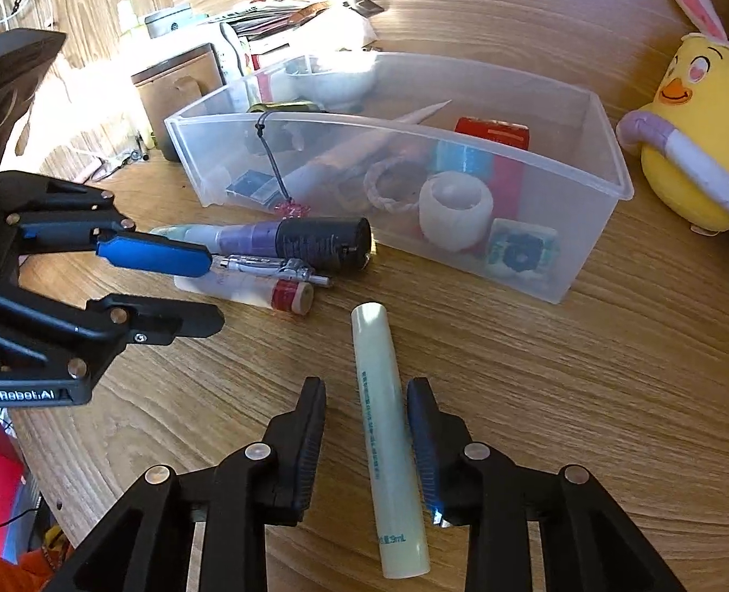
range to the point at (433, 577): 3.2 inches
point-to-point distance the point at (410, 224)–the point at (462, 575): 6.0 inches
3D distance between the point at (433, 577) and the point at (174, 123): 10.8 inches
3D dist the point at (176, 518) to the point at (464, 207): 5.7 inches
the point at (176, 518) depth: 2.2 inches
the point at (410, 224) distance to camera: 6.3 inches
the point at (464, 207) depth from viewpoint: 5.3 inches
